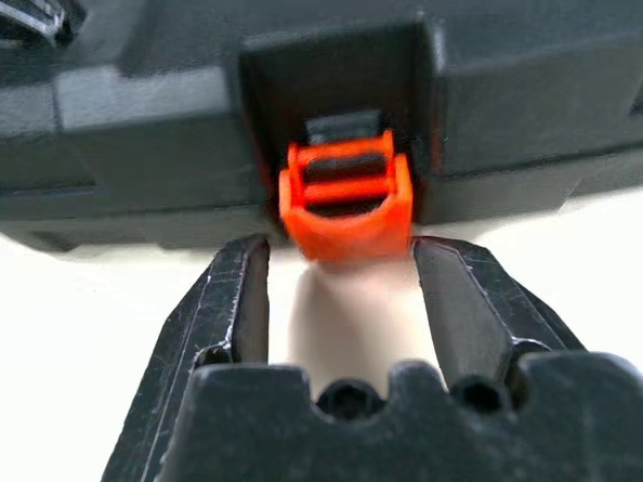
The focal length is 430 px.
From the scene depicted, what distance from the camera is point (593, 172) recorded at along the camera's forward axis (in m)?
0.102

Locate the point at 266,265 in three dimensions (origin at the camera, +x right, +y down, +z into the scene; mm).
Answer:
(-14, 6, 107)

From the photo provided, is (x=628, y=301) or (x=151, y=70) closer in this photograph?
(x=151, y=70)

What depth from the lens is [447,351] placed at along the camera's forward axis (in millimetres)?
88

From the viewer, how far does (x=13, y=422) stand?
0.106 meters

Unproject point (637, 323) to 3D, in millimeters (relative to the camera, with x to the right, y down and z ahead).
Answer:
(80, 21, 108)

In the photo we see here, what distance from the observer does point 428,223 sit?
119mm

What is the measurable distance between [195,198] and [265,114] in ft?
0.083

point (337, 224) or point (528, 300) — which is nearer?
point (528, 300)

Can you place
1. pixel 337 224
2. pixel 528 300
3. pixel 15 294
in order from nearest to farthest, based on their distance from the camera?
pixel 528 300 < pixel 337 224 < pixel 15 294

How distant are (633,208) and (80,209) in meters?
0.150

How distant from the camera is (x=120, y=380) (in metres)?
0.107

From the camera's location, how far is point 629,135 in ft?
0.294

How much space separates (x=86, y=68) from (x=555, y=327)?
0.096m

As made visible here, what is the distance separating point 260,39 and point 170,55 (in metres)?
0.018

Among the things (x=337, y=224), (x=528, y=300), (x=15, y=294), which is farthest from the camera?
(x=15, y=294)

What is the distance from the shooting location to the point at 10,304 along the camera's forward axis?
0.124 m

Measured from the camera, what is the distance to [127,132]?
82mm

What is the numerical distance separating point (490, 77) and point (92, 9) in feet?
0.278

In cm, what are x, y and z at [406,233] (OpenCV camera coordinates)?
(2.1, -0.2, 10.4)

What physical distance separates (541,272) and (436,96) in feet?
0.215

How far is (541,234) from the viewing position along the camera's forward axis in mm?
122

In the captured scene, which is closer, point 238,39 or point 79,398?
point 238,39
